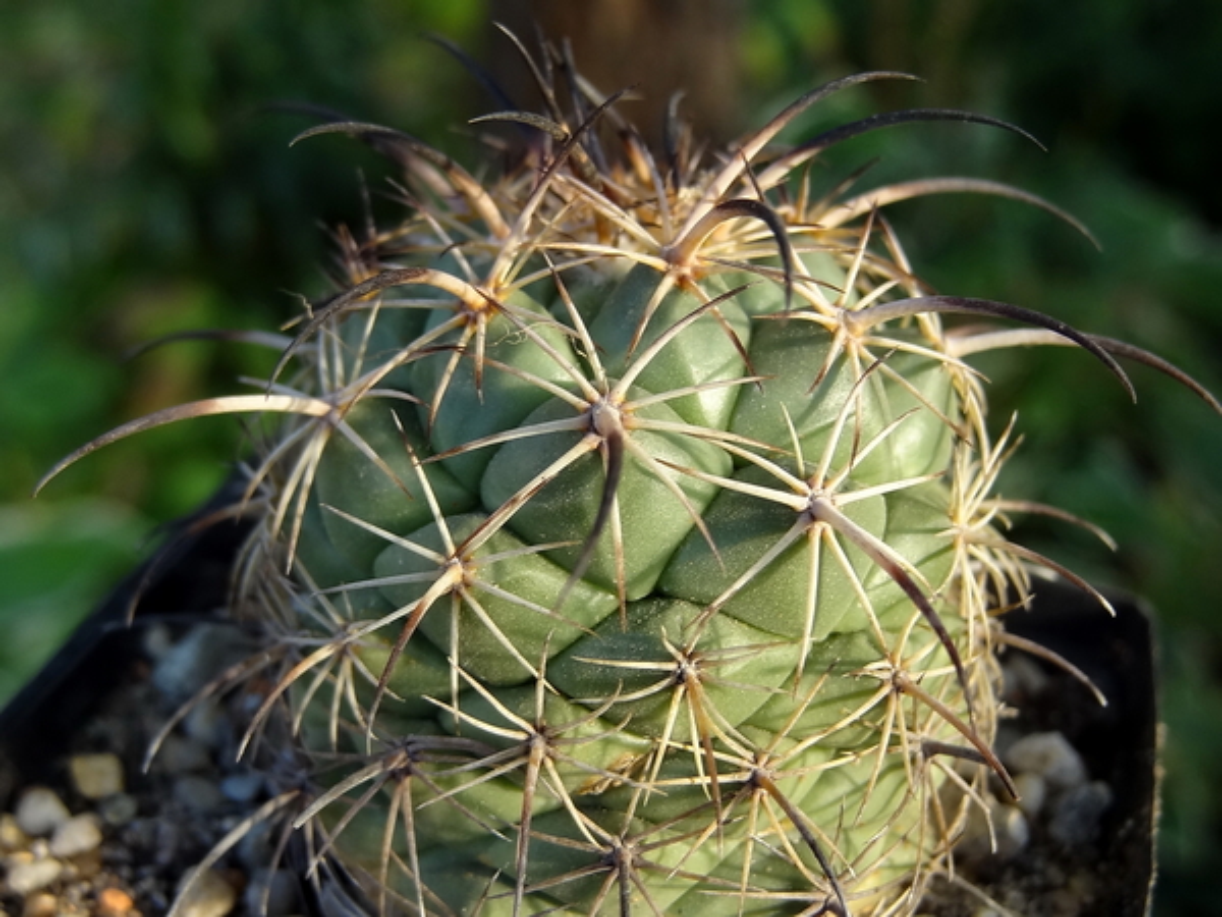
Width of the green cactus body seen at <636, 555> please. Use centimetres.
About 5.2 cm, judging by the image.
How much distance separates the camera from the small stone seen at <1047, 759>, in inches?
Close to 5.9 in.
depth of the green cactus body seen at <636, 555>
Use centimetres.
It's 11.8 cm away.
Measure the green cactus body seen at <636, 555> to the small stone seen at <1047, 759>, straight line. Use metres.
About 0.051 m apart.
